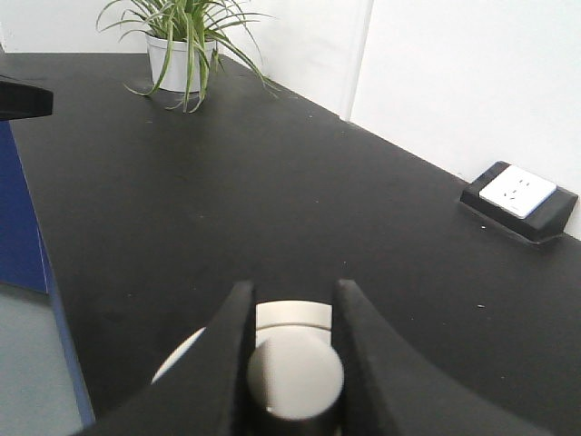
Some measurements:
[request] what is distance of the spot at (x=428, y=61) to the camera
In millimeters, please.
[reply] 926 millimeters
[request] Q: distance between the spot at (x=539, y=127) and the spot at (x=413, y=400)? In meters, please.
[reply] 0.811 meters
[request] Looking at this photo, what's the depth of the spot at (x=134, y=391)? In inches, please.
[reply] 15.4 inches
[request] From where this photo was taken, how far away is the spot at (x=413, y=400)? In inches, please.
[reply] 2.8 inches
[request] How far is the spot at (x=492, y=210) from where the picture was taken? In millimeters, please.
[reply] 754 millimeters
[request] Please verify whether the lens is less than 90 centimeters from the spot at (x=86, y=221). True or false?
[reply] true
